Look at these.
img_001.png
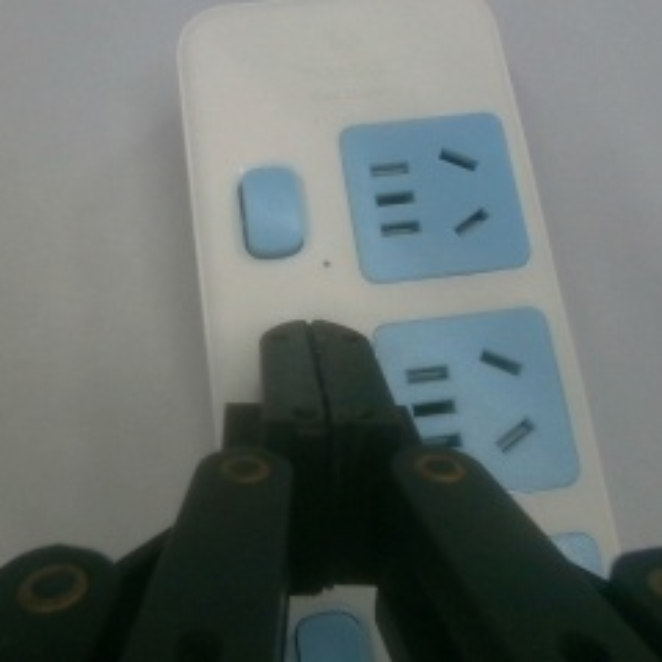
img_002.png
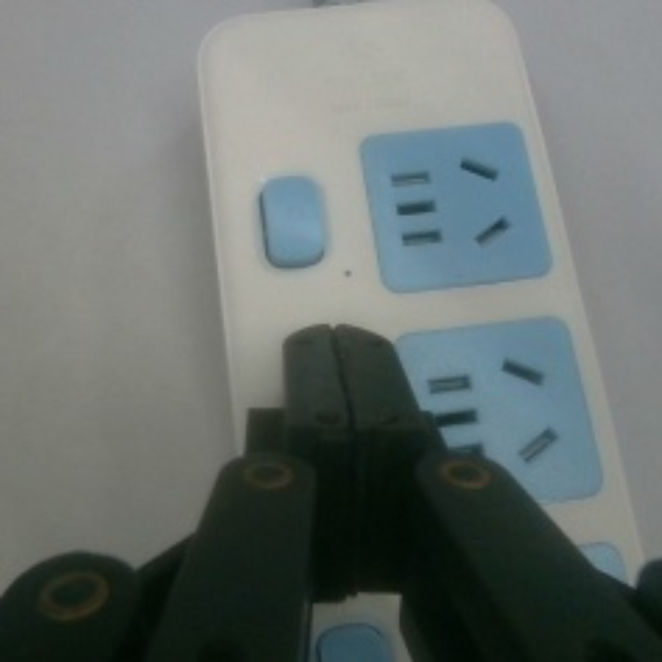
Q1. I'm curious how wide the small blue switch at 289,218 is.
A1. about 12 mm

